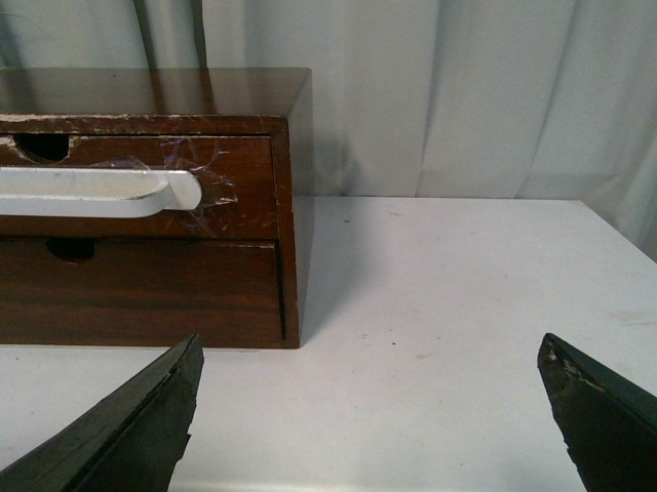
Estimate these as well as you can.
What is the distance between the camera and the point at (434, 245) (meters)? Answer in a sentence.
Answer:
The point at (434, 245) sits about 0.545 m away.
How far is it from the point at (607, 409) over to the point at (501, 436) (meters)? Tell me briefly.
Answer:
Just about 0.260 m.
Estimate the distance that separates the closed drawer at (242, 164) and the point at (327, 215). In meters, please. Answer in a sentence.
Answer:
The distance is about 0.342 m.
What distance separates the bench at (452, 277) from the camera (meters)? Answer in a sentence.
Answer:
The bench at (452, 277) sits about 0.485 m away.
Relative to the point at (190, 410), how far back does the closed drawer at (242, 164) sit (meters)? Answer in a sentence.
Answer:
The gap is 0.188 m.
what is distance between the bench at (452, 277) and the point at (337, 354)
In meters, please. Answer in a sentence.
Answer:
My estimate is 0.188 m.
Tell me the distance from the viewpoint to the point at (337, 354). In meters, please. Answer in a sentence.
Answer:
The point at (337, 354) sits about 0.374 m away.
